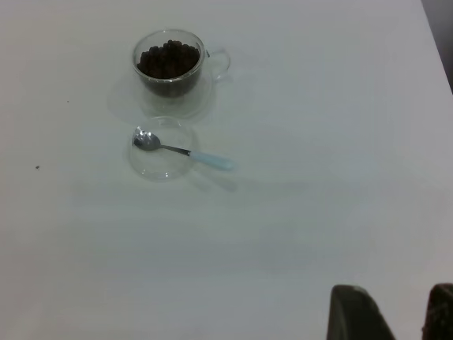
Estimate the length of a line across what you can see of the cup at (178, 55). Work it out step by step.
True span: about 8.0 cm
Edge pixels: (166, 29), (193, 88)
Span in the image = sqrt((193 - 166)^2 + (88 - 29)^2) = 65 px
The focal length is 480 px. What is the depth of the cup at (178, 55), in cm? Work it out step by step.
Distance = focal length * true span / span in the image = 480 * 8.0 / 65 = 59.1 cm
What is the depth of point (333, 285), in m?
0.480
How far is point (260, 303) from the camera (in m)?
0.475
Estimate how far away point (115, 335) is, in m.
0.467
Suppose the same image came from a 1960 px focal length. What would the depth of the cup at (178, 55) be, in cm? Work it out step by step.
Distance = focal length * true span / span in the image = 1960 * 8.0 / 65 = 241.2 cm
